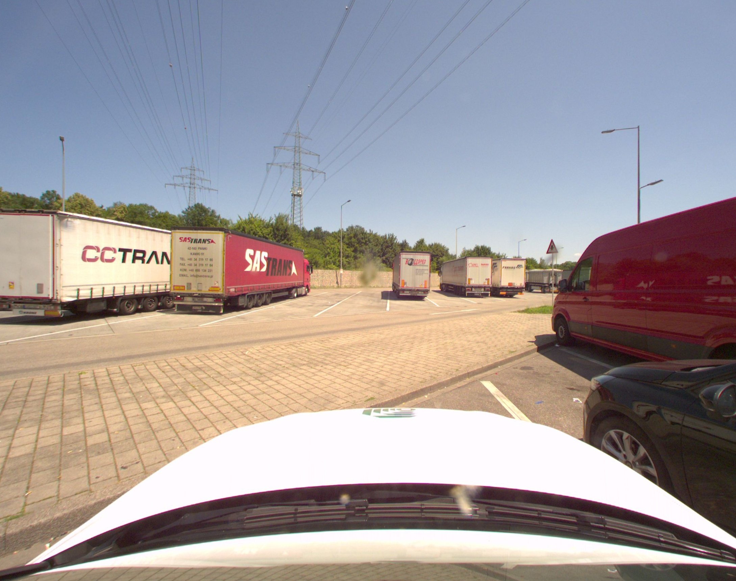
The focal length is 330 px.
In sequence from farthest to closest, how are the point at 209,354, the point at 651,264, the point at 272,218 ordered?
the point at 272,218 → the point at 209,354 → the point at 651,264

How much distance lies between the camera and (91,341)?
30.9ft

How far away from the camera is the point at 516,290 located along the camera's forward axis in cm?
3226

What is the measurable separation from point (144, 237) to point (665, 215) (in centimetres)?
1868

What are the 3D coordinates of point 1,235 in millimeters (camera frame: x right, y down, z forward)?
(-12767, -1904, 12112)

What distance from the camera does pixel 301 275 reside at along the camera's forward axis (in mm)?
28146

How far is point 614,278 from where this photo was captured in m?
5.78

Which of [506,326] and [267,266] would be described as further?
[267,266]

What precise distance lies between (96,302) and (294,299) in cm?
1300

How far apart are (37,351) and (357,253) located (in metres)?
49.0

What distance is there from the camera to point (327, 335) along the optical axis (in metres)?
9.63

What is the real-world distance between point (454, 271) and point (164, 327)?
30635mm

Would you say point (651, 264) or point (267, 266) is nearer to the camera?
point (651, 264)

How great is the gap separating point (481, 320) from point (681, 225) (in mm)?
7822

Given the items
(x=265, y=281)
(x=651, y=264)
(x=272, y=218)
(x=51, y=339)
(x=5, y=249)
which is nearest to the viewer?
(x=651, y=264)

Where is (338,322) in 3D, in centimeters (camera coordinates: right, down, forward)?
(-114, 125, 1319)

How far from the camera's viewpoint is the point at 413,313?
16714 mm

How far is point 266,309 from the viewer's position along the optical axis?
18509 mm

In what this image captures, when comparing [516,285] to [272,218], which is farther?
[272,218]

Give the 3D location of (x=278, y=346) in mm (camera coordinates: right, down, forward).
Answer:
(-1931, 1206, 7311)

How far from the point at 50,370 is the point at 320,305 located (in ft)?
49.8

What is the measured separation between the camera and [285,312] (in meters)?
17.3

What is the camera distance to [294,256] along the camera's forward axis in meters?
26.0
